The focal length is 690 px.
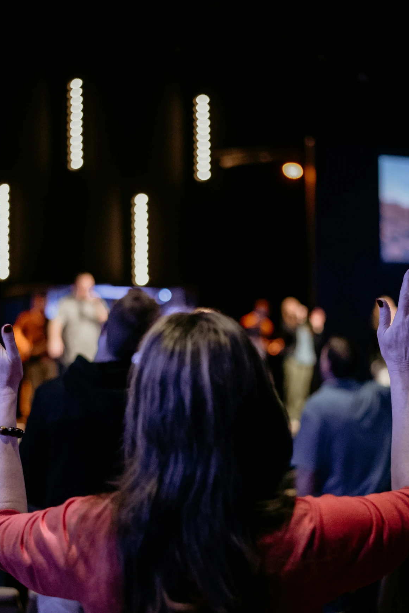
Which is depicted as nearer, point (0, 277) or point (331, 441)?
point (331, 441)

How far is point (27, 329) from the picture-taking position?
833 cm

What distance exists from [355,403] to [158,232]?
7146 millimetres

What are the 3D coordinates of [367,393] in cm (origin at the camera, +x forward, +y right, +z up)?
(315, 74, -40)

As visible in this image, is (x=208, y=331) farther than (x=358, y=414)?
No

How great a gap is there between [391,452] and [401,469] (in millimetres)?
41

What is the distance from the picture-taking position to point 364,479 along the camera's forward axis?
119 inches

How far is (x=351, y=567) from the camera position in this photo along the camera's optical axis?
0.99m

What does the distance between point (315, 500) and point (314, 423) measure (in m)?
2.07

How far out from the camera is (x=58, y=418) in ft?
6.90

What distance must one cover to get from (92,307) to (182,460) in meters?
7.63

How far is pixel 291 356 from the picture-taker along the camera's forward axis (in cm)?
1028

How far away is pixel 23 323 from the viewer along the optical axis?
8.38m

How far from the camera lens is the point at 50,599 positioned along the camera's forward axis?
214 centimetres

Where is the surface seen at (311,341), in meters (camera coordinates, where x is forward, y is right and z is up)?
(10.02, 1.54, -0.51)

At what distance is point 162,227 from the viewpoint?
997 centimetres

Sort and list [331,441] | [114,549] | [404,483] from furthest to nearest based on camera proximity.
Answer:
[331,441] → [404,483] → [114,549]

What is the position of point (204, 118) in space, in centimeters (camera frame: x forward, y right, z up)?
(984, -1, 264)

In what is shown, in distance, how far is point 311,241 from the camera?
345 inches

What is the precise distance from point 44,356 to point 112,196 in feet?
8.56

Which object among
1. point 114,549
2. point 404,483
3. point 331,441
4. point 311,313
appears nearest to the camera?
point 114,549

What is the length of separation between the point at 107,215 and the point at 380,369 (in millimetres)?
4517
